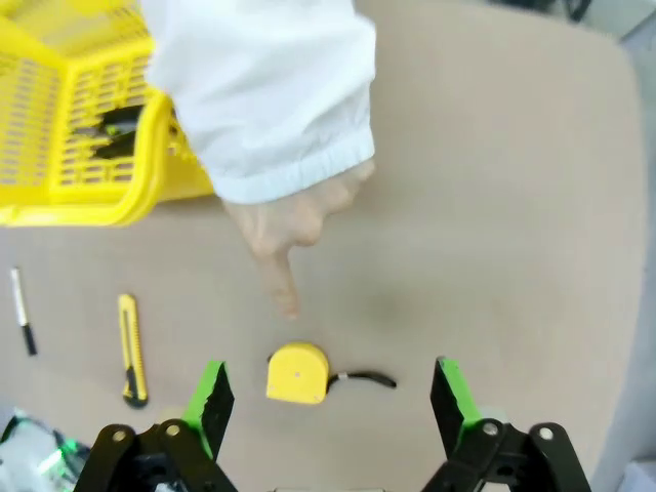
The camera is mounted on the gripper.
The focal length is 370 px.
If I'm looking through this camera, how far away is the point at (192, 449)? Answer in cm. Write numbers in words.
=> eight centimetres
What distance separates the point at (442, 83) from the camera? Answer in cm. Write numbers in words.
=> thirty-three centimetres
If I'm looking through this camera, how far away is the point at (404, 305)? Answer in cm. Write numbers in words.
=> thirty-five centimetres
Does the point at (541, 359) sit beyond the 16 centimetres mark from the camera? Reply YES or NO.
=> YES
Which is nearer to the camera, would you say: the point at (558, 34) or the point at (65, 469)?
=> the point at (558, 34)
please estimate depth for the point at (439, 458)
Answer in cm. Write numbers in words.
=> thirty-five centimetres
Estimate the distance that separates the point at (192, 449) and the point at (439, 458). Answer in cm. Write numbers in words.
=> thirty-five centimetres
